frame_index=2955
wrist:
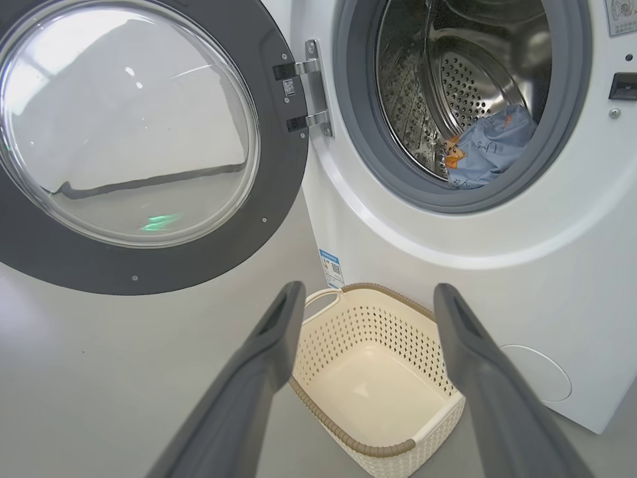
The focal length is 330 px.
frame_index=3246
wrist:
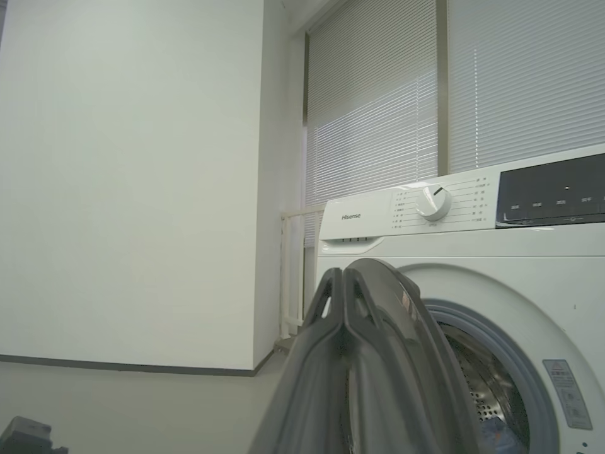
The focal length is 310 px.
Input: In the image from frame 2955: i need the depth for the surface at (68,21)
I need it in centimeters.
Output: 33.6 cm.
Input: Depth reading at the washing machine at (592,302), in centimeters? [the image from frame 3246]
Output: 29.7 cm.
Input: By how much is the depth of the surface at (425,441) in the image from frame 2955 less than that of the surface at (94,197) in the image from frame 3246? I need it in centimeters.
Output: 126.0 cm.
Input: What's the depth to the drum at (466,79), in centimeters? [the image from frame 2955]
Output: 61.1 cm.
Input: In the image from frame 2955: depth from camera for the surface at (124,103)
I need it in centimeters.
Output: 38.0 cm.
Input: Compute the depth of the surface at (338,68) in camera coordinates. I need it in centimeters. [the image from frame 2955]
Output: 45.8 cm.
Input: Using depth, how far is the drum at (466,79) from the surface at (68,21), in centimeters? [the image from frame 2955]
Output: 61.2 cm.
